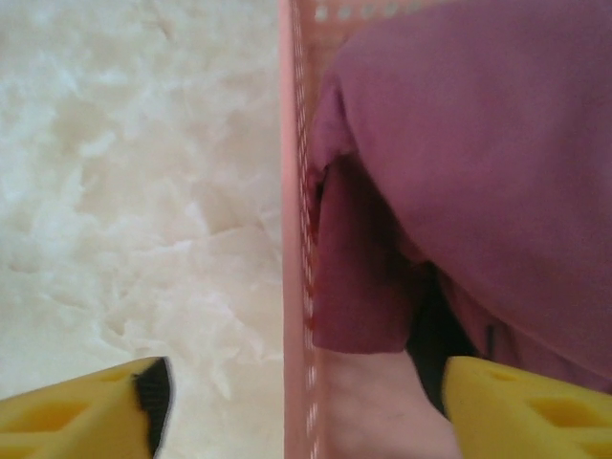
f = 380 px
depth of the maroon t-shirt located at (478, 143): 122 millimetres
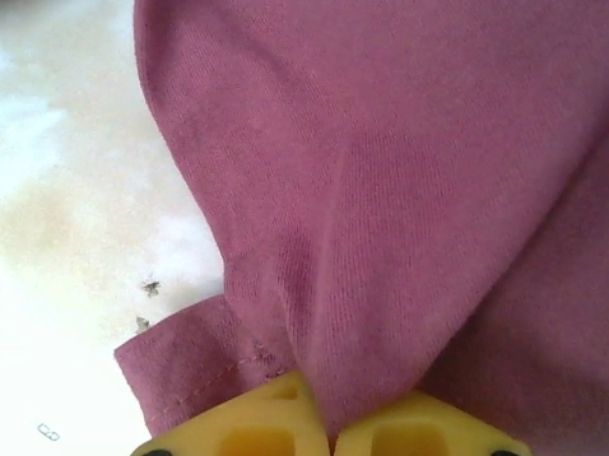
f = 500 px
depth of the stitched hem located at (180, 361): 99 millimetres
